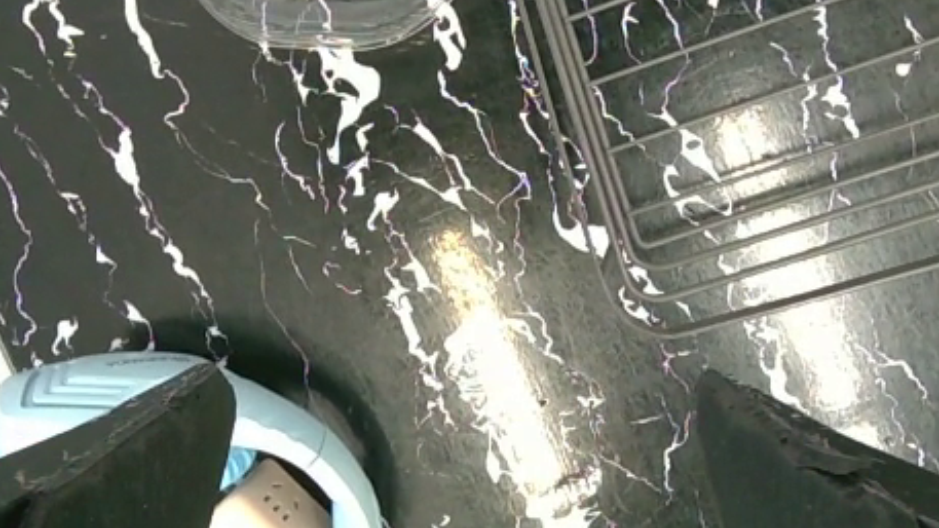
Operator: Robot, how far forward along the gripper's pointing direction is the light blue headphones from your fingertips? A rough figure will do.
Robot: 100 mm
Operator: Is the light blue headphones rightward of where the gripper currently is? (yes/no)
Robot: no
